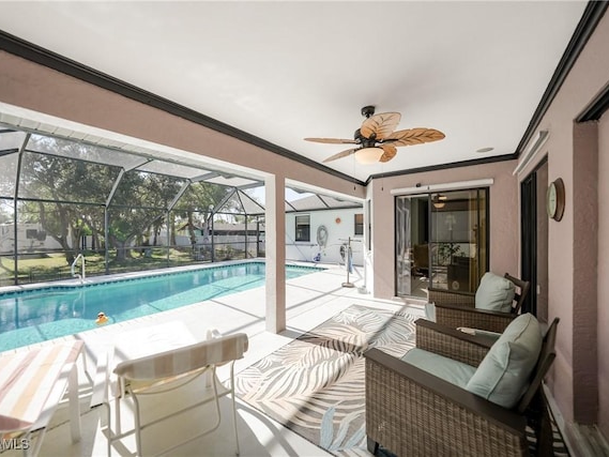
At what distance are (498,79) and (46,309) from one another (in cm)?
830

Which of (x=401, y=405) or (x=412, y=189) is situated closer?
(x=401, y=405)

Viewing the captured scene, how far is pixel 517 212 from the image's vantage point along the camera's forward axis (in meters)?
3.91

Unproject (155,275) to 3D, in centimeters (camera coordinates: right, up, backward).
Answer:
(-486, -153, -800)

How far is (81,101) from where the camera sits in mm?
1738

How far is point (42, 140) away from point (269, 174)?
4985 mm

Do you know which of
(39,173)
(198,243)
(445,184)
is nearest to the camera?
(445,184)

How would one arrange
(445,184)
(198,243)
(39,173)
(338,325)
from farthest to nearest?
(198,243)
(39,173)
(445,184)
(338,325)

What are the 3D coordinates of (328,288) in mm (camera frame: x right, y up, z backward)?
(555, -1452, -6074)

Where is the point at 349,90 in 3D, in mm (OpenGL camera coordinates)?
(367, 1143, -2082)

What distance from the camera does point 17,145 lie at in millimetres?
4712

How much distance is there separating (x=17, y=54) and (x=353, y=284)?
637cm

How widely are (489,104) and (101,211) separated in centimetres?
975

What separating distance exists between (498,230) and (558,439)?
3059 mm

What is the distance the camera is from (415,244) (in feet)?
17.0

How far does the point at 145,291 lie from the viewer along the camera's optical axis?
6.68 metres

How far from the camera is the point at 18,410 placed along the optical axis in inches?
48.8

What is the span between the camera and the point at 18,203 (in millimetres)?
6138

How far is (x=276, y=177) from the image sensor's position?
3441 millimetres

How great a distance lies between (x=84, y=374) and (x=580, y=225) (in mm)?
4135

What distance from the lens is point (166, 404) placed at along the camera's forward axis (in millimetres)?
2010

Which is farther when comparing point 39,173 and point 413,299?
point 39,173

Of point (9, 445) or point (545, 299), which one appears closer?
point (9, 445)
